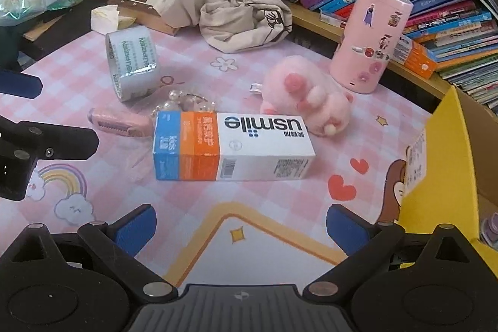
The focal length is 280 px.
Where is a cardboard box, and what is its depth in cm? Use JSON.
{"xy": [468, 169], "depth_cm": 16.6}
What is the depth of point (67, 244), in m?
0.07
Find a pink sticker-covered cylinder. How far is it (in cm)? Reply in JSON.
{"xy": [378, 19], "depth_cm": 32.4}
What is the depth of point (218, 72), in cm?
38.4
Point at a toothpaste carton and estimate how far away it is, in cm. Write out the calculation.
Location: (193, 145)
Edges: (153, 145), (312, 147)
Apparent size = sqrt((312 - 153)^2 + (147 - 145)^2) = 159 px
Actual size ≈ 14.4 cm
Distance from the camera = focal length * actual size / apparent size = 280 * 14.4 / 159 = 25.4 cm
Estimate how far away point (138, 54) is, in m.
0.27
